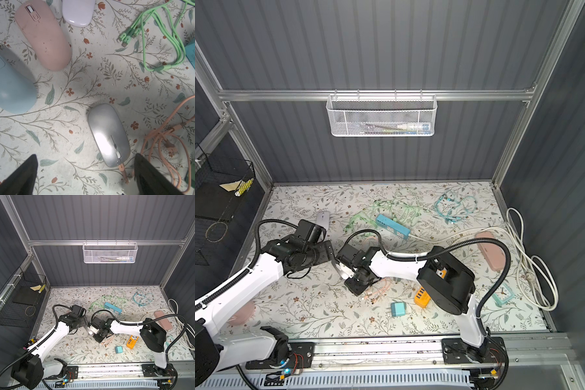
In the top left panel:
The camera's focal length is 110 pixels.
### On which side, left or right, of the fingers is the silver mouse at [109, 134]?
Right.

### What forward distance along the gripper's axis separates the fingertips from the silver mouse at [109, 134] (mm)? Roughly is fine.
80 mm.

